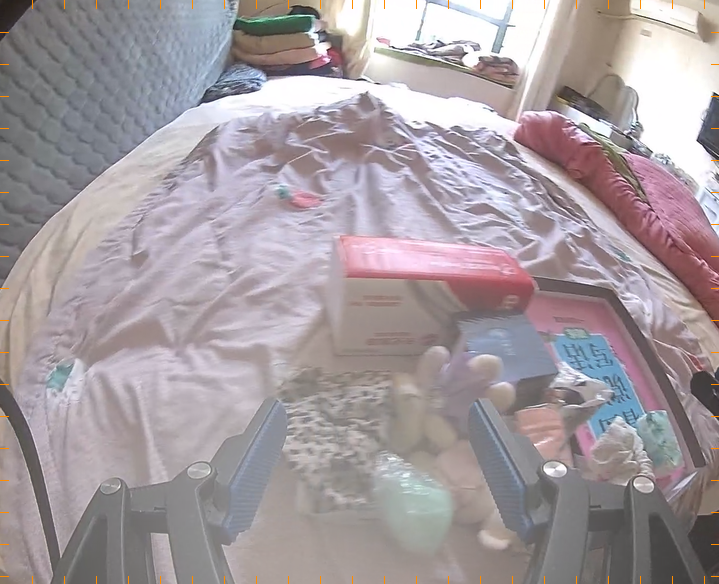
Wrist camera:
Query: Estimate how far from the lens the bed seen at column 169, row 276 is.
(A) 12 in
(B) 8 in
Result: A
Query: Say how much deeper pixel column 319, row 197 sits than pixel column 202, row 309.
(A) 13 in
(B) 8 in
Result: B
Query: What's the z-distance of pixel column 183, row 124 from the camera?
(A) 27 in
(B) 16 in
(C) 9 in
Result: A
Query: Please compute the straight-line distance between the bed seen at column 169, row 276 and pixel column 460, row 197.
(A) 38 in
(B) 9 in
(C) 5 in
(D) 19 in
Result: D
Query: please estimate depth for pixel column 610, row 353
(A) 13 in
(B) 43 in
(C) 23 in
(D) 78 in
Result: A
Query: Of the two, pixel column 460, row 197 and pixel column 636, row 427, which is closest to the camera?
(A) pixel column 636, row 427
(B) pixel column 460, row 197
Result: A
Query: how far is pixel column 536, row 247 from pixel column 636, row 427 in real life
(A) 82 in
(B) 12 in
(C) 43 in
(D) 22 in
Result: B
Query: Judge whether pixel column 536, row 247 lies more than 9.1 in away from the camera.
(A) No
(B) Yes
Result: B
